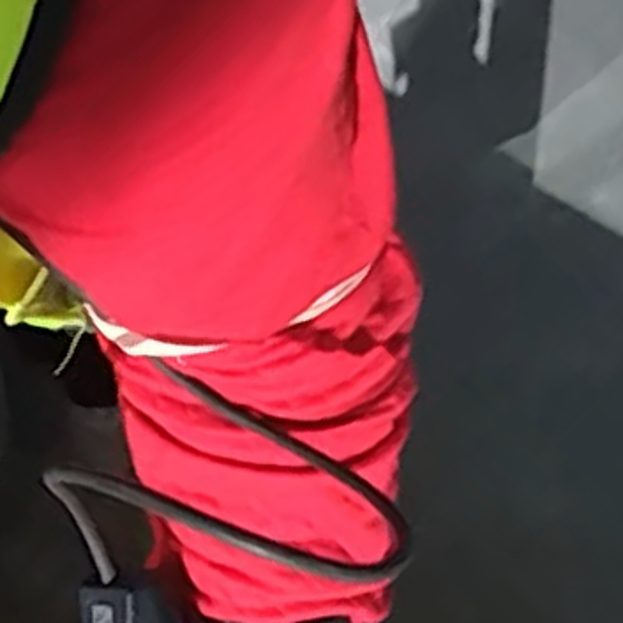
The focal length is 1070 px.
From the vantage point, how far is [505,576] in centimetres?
117.1

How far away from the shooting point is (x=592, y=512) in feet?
3.835

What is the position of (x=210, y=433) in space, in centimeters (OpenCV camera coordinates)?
(-3.2, 3.9, 34.2)

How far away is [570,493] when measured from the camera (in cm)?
117.9

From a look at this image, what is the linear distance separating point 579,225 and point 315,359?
995mm

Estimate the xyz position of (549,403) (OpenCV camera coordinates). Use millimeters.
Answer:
(276, 107, 1214)

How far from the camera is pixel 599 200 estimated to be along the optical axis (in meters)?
1.259

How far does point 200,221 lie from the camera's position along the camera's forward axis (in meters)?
0.258

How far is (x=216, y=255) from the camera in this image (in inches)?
10.57

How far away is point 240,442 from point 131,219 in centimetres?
10.6

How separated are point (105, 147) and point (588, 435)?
104.1cm

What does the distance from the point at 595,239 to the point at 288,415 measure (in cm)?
98.2

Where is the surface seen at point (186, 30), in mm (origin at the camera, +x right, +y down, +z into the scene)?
(-24, -55, 215)

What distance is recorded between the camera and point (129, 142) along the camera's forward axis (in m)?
0.235

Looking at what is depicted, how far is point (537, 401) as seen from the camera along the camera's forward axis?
1.216 m

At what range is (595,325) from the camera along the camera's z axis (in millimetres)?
1230
